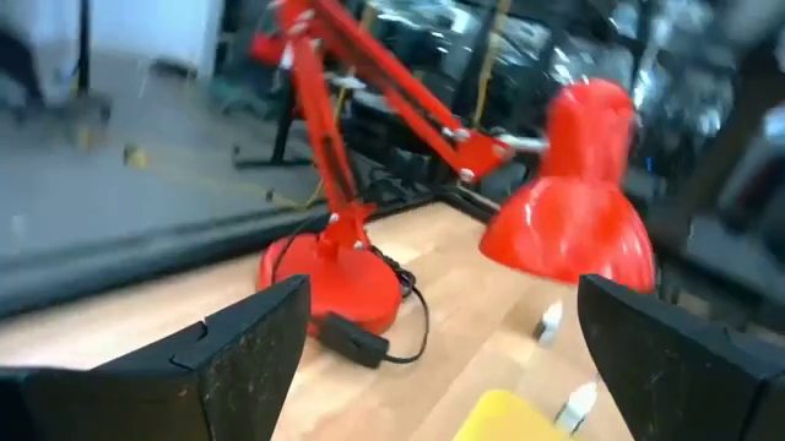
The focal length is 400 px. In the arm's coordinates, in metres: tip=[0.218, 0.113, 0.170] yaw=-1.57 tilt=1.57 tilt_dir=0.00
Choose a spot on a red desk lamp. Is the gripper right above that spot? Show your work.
Red desk lamp: pixel (577, 221)
Spot straight below the gripper: below the picture
Offset right in the picture ≈ 0.109 m
Offset up in the picture ≈ 0.144 m
Picture right, in the arm's axes = (cos(yaw), sin(yaw)) = (cos(-1.57), sin(-1.57)) = (0.001, -1.000)
Picture up, in the arm's axes = (-sin(yaw), cos(yaw)) = (1.000, 0.001)
Move = offset right × picture right + offset up × picture up = 0.109 × (0.001, -1.000) + 0.144 × (1.000, 0.001) = (0.144, -0.109) m
Goal = tip + move = (0.218, 0.113) + (0.144, -0.109) = (0.362, 0.004) m
Length of the move = √(0.144² + (-0.109)²) = 0.181 m
Lined up (within 0.02 m)? 0.181 ≥ 0.02, so no
